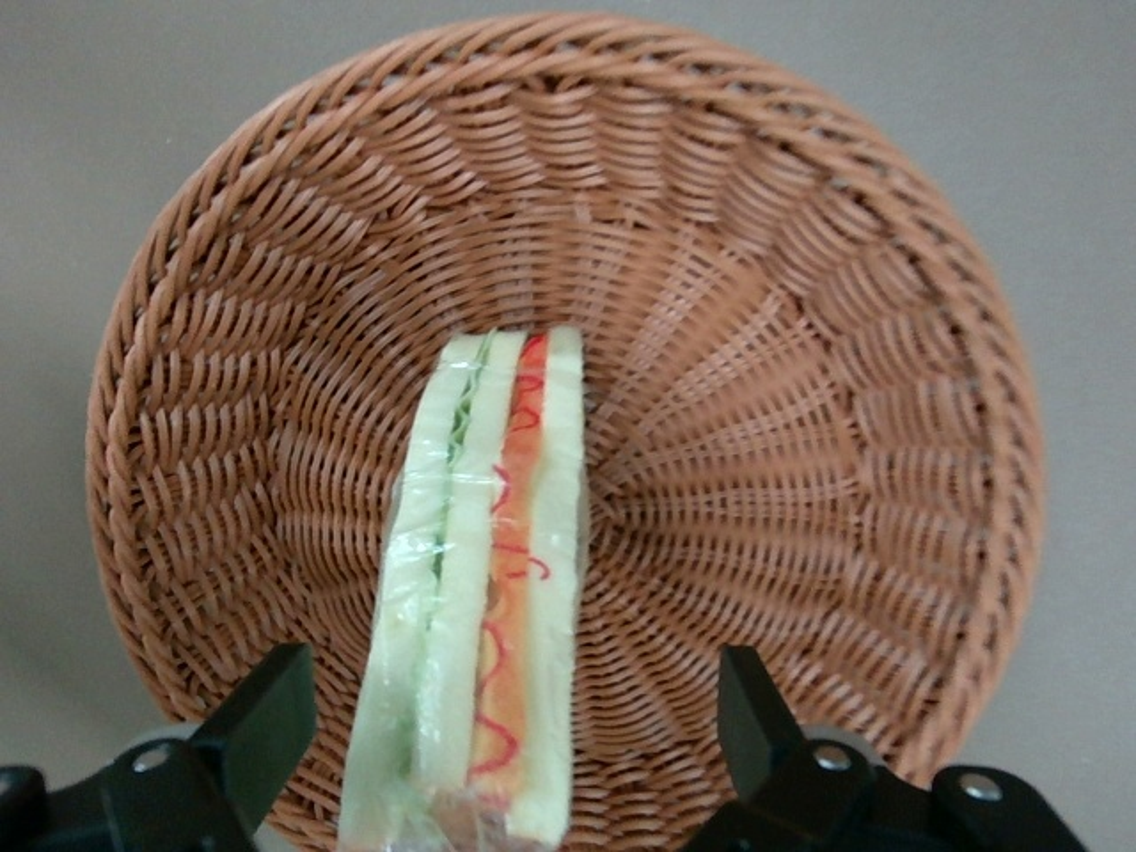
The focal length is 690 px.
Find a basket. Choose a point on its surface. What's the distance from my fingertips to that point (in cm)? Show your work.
Where the fingertips would meet: at (521, 655), depth: about 16.3 cm
Basket: at (813, 442), depth: about 23.9 cm
Ahead = object depth - fingertip depth = 23.9 - 16.3 = 7.6 cm
Right of the fingertips: about 9.6 cm
Down from the fingertips: about -5.0 cm
Distance = sqrt(ahead^2 + right^2 + down^2) = sqrt(7.6^2 + 9.6^2 + (-5.0)^2) = 13.2 cm
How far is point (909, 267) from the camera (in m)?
0.19
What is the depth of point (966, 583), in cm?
21.1
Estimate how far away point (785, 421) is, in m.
0.24
